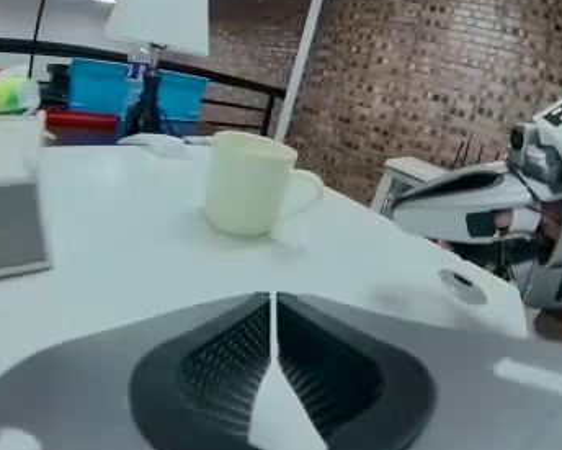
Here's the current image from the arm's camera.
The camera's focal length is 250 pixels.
> How far from the camera would you say the point at column 309, row 36 is? Report lengths in m. Answer in a sentence.
From where the picture was taken, the point at column 309, row 36 is about 1.80 m away.
> Find the real distance, not the image one, between the point at column 309, row 36 and the red-brown brick wall near column 486, row 66. Report lengths in m. Answer in a sentence.
Going straight from the point at column 309, row 36 to the red-brown brick wall near column 486, row 66 covers 1.47 m.
> Depth reading at the point at column 87, row 259? Report lengths in m. Answer in a sentence.
The depth at the point at column 87, row 259 is 0.16 m.
> which is nearer, the point at column 309, row 169 or the red-brown brick wall near column 486, row 66
Answer in a sentence.
Between the point at column 309, row 169 and the red-brown brick wall near column 486, row 66, the lens is nearest to the red-brown brick wall near column 486, row 66.
> Need depth of the point at column 329, row 136 from the camera. Report lengths in m. Answer in a sentence.
Seen from the camera, the point at column 329, row 136 lies at a depth of 2.07 m.
